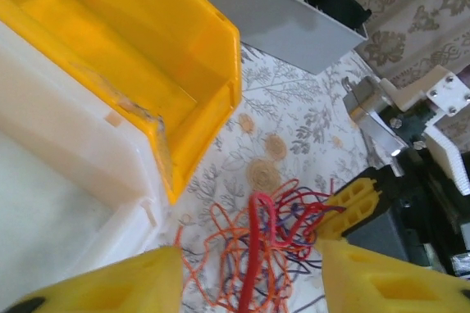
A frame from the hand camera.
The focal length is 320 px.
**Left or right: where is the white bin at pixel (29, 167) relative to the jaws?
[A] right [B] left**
[B]

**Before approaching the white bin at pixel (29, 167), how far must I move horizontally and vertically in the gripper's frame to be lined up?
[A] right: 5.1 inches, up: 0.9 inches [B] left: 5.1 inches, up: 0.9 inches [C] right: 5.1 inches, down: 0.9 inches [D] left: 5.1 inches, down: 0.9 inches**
[D]

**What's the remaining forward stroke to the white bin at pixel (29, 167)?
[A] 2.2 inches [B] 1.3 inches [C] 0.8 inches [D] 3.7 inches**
[D]

